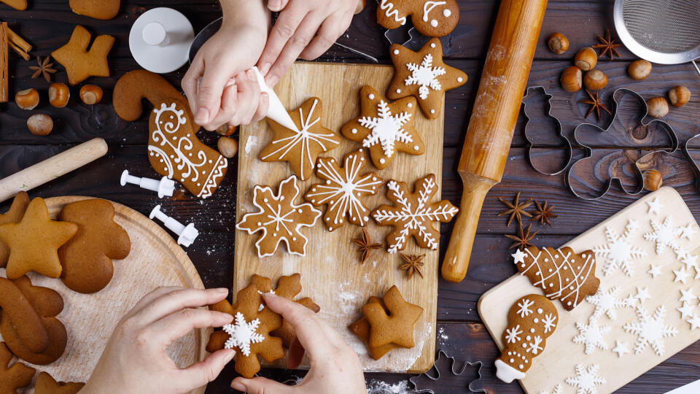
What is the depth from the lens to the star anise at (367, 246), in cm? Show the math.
Edge pixels: (361, 228), (382, 248)
Actual size across the view ~ 2.7 cm
Size in the image = sqrt((382 - 361)**2 + (248 - 228)**2) = 29 px
Focal length ~ 740 px
Distance = focal length * actual size / size in the image = 740 * 2.7 / 29 = 68.9 cm
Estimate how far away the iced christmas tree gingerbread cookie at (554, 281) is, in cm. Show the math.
Edge pixels: (514, 263), (596, 263)
Actual size across the view ~ 7.8 cm
Size in the image = 596 - 514 = 82 px
Distance = focal length * actual size / size in the image = 740 * 7.8 / 82 = 70.4 cm
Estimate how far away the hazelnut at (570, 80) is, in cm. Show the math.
Edge pixels: (570, 66), (570, 92)
Actual size across the view ~ 2.5 cm
Size in the image = 92 - 66 = 26 px
Distance = focal length * actual size / size in the image = 740 * 2.5 / 26 = 71.2 cm
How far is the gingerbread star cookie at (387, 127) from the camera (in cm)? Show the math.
Edge pixels: (340, 131), (417, 131)
Actual size across the view ~ 7.3 cm
Size in the image = 417 - 340 = 77 px
Distance = focal length * actual size / size in the image = 740 * 7.3 / 77 = 70.2 cm
